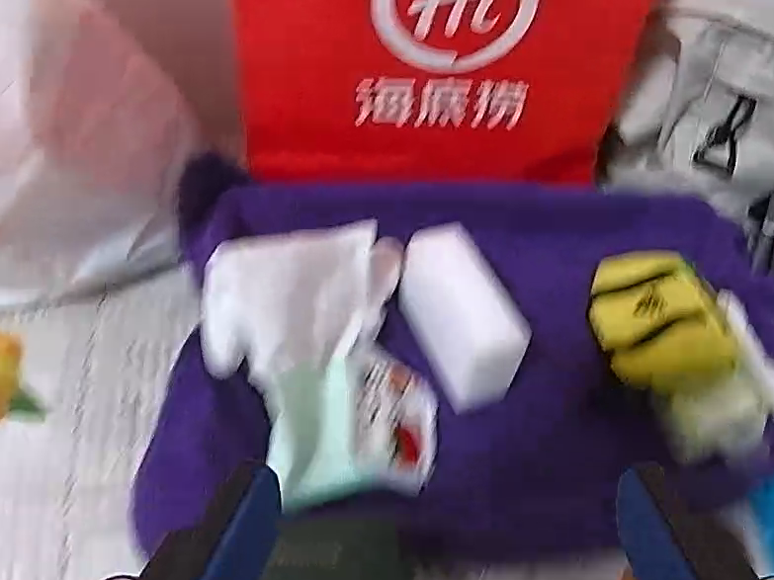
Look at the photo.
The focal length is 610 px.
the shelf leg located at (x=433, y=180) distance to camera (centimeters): Can't see any shelf leg.
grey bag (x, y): (x=717, y=104)
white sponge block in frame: Yes.
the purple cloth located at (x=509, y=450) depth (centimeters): 30
